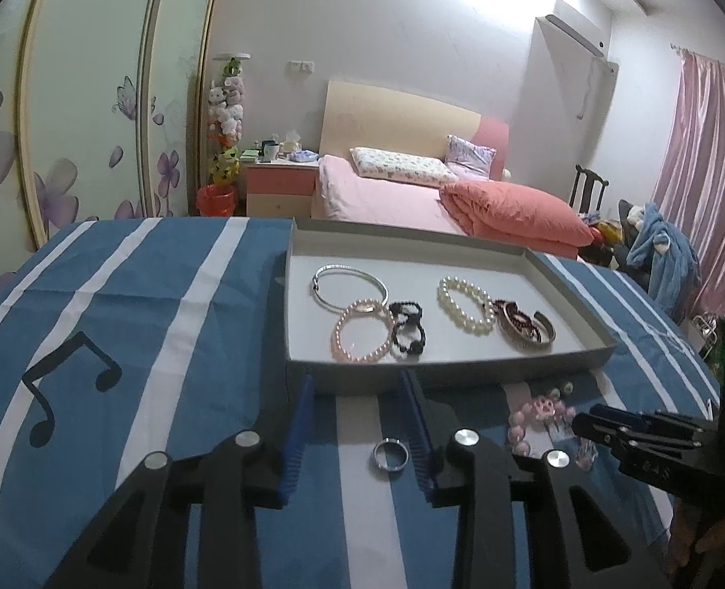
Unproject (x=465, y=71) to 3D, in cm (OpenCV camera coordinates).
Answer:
(79.4, -171.6, 183.7)

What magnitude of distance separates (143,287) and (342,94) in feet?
6.811

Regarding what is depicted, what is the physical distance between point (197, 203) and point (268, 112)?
79.7 centimetres

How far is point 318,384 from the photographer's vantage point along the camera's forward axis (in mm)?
182

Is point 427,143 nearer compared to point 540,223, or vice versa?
point 540,223

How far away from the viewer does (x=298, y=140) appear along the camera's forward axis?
73.55 inches

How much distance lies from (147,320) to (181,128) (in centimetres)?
187.5

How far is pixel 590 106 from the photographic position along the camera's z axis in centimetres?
205.3

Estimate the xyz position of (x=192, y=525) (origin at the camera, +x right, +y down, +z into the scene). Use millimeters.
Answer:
(-85, 115, 106)

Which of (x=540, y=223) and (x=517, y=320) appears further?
(x=540, y=223)

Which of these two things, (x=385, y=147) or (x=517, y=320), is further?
(x=385, y=147)

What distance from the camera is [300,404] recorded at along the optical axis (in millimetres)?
94

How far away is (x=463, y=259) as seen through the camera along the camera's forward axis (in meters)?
0.386

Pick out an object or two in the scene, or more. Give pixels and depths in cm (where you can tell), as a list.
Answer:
- silver bangle (350, 287)
- grey tray (449, 366): 19.0 cm
- pink bed (408, 196): 160.7 cm
- black bead bracelet (407, 328)
- pink pearl bracelet (360, 330)
- silver ring (390, 454)

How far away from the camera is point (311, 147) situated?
2035 millimetres

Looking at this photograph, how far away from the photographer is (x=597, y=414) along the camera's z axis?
188mm

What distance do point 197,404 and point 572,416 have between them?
10.94 inches

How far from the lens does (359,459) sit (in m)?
0.161
